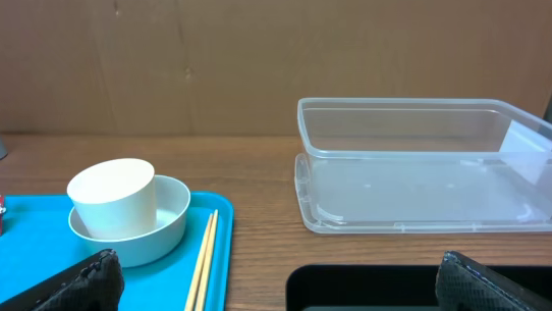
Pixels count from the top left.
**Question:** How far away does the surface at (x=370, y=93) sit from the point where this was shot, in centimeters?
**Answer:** 60.4 centimeters

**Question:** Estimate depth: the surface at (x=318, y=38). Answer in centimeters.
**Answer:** 55.8 centimeters

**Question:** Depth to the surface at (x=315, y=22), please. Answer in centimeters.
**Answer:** 54.6 centimeters

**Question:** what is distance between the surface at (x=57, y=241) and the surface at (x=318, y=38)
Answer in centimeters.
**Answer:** 47.2 centimeters

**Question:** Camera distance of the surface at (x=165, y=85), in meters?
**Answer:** 0.597 meters

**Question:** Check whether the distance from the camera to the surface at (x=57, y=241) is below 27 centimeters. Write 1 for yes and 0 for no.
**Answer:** 0

